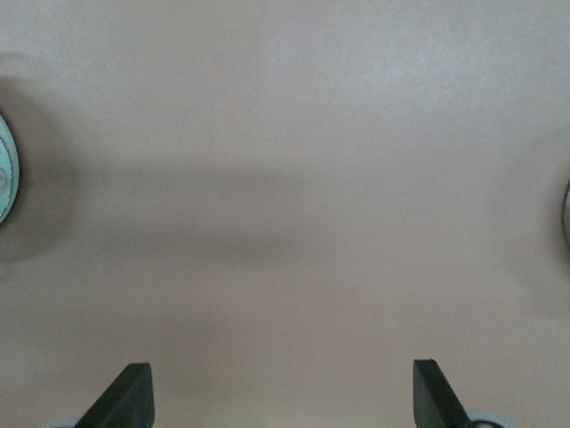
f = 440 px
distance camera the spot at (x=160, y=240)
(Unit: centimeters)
64.0 centimeters

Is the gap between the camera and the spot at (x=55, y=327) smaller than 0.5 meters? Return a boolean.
false

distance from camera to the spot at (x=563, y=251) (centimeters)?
58.3 centimeters

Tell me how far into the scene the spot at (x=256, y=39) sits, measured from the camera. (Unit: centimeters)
56.2 centimeters

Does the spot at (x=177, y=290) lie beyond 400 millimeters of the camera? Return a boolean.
true

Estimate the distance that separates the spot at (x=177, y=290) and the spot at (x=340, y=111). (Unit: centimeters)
34.3 centimeters

